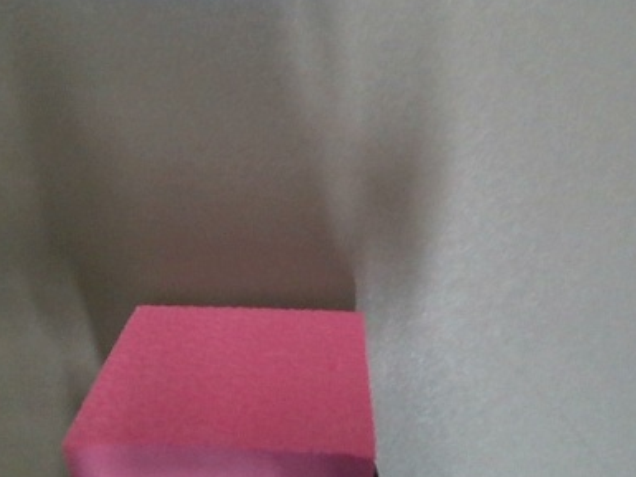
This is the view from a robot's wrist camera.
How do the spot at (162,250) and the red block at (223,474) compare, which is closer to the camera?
The red block at (223,474)
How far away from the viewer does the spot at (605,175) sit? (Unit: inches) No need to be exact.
6 inches
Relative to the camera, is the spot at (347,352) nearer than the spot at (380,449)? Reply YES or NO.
YES
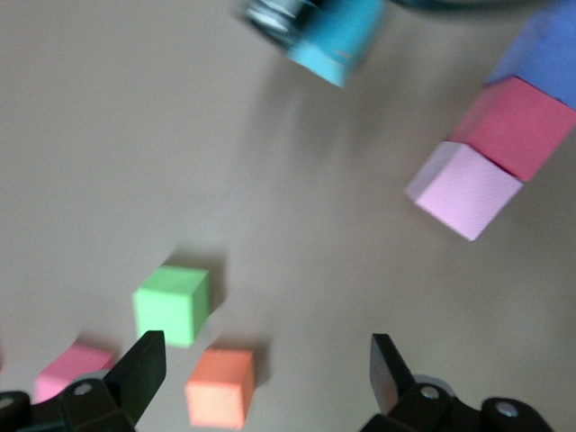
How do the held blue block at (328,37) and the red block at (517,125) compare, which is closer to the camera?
The held blue block
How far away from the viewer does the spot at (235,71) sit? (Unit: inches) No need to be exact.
13 inches
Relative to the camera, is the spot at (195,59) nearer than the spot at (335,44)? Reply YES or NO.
NO
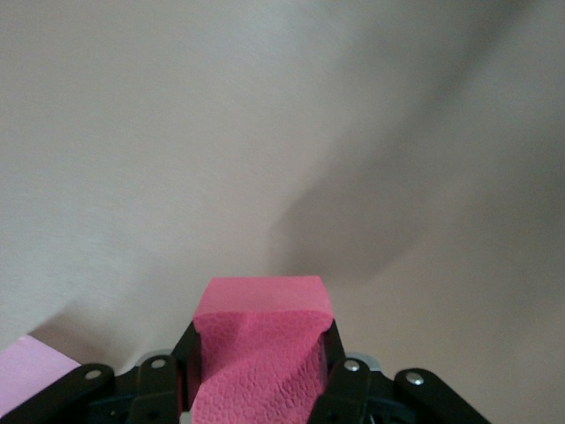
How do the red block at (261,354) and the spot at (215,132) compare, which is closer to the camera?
The red block at (261,354)
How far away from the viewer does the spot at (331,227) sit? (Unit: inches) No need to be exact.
10 inches
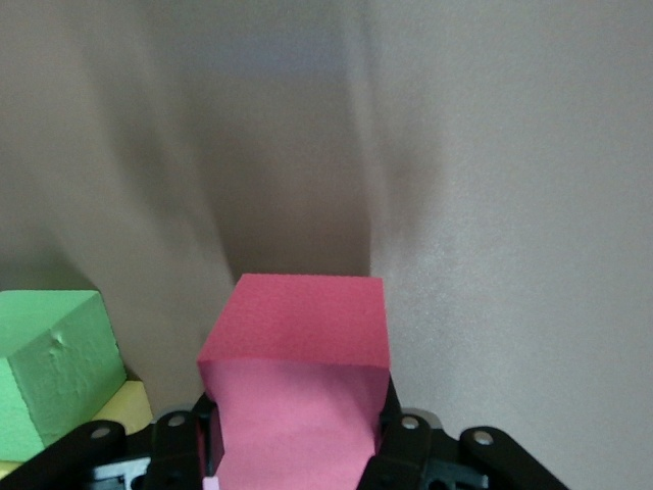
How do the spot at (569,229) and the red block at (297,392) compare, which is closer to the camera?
The red block at (297,392)
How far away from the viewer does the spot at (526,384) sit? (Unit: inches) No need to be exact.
8 inches
